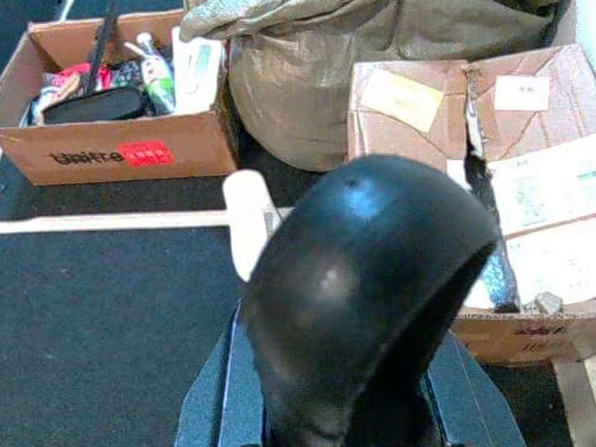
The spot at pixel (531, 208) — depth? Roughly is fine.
Approximately 61 cm.
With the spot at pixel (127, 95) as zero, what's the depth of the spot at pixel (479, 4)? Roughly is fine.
Approximately -34 cm.
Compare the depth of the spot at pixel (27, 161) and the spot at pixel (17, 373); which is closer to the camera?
The spot at pixel (17, 373).
